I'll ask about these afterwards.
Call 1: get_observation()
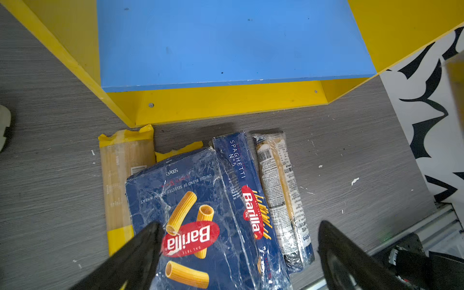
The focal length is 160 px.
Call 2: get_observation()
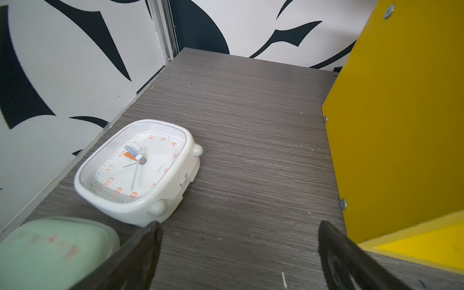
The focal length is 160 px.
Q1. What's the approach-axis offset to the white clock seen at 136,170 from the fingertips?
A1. 6 cm along the approach axis.

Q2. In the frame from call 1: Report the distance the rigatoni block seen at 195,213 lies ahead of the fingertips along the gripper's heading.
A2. 9 cm from the fingertips.

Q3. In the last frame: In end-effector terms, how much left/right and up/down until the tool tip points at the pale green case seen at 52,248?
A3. That's 12 cm to the left and 2 cm down.

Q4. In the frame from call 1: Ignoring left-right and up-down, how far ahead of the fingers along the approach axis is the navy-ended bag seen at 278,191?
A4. About 20 cm, forward only.

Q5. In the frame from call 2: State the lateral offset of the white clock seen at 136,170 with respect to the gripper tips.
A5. Estimate: 9 cm to the left.

